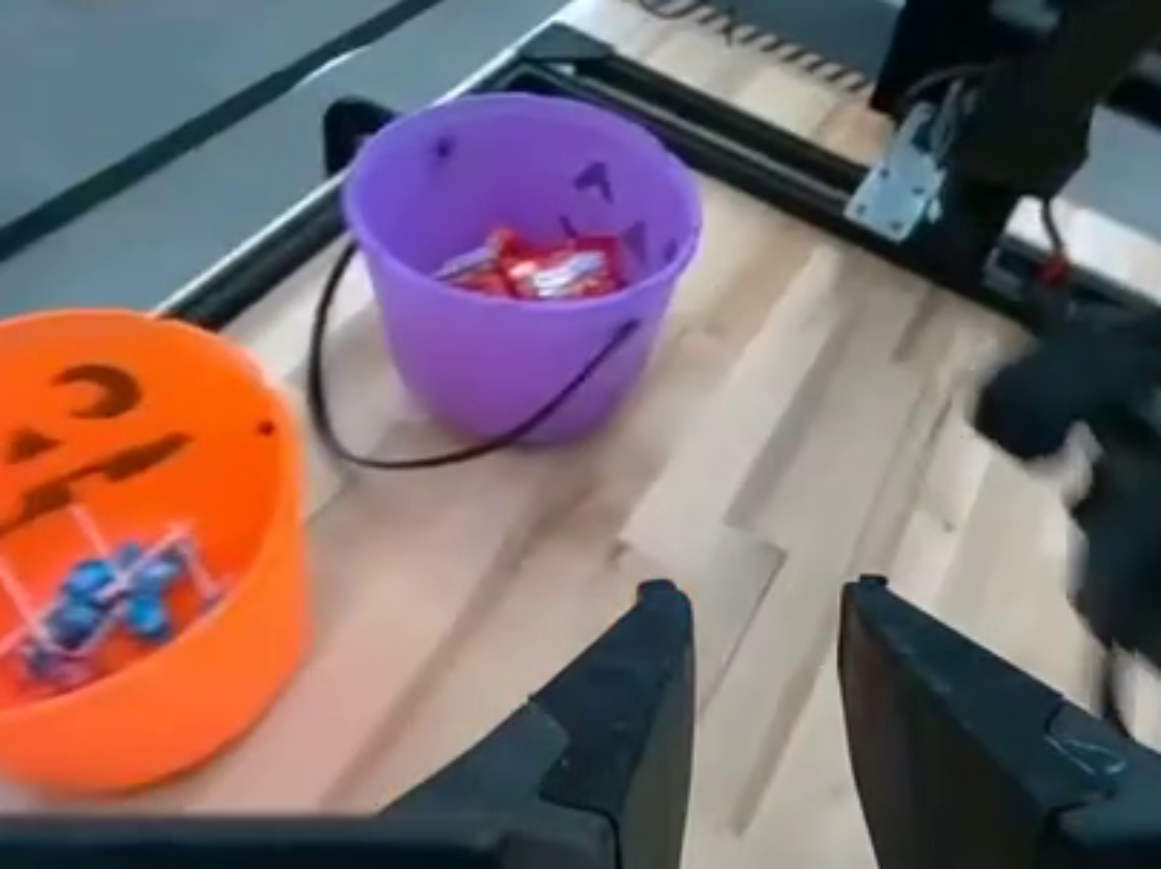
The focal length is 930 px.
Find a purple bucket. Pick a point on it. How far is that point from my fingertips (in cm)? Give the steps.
Where the fingertips would meet: at (770, 621), depth ~ 11.0 cm
Purple bucket: at (534, 164), depth ~ 55.3 cm
Forward = object depth - fingertip depth = 55.3 - 11.0 = 44.3 cm
Right of the fingertips ~ -9.9 cm
Down from the fingertips ~ -19.4 cm
Distance = sqrt(forward**2 + right**2 + down**2) = sqrt(44.3**2 + (-9.9)**2 + (-19.4)**2) = 49.4 cm
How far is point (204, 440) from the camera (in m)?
0.43
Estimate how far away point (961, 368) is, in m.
0.65
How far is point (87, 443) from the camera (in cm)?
42.6
